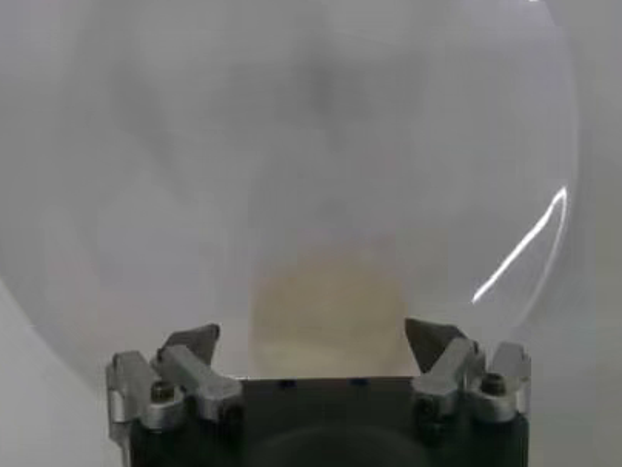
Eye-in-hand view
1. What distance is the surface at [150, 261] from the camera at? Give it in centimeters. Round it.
26 cm
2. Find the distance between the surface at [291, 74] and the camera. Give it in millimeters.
273 mm
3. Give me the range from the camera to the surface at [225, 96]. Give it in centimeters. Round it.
27 cm
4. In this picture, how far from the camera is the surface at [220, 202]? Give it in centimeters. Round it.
27 cm
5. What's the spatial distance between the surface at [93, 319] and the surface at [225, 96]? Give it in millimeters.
134 mm
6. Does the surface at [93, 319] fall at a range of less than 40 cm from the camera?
yes
